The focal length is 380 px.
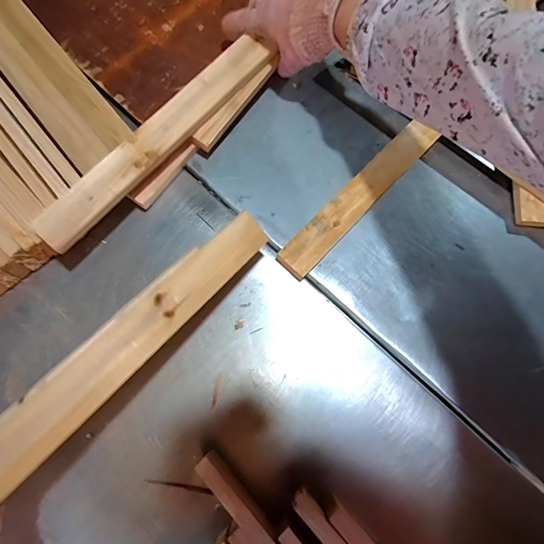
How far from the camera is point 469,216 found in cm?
45.3

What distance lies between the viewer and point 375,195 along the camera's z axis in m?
0.439

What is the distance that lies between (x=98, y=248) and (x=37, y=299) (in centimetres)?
8.2

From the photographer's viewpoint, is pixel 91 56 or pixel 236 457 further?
pixel 91 56

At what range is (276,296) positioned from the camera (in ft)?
1.375

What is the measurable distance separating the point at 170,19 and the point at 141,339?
1.468 ft

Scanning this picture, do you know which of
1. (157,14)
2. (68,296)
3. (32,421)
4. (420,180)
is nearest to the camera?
(32,421)

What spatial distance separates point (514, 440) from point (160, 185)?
0.467 metres

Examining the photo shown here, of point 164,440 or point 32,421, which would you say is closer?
point 32,421

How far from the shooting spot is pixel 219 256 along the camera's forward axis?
37.0 centimetres

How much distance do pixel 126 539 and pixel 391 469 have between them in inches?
10.36

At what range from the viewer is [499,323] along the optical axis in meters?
0.409

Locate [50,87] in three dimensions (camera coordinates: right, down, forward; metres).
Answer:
(-0.262, -0.218, 0.445)

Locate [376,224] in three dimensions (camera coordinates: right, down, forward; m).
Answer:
(0.122, -0.056, 0.441)

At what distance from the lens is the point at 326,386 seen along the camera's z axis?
0.399 meters

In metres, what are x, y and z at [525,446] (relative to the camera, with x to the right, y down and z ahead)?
(0.250, 0.173, 0.371)

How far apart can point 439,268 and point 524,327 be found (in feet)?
0.352

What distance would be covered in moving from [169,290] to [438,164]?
0.358 metres

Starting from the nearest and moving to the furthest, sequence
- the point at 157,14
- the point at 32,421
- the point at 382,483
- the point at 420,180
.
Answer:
1. the point at 32,421
2. the point at 382,483
3. the point at 420,180
4. the point at 157,14

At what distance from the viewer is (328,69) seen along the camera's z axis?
1.661 feet

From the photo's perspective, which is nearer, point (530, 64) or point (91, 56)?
point (530, 64)

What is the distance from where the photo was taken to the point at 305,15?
390 mm

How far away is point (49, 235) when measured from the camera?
0.371 m
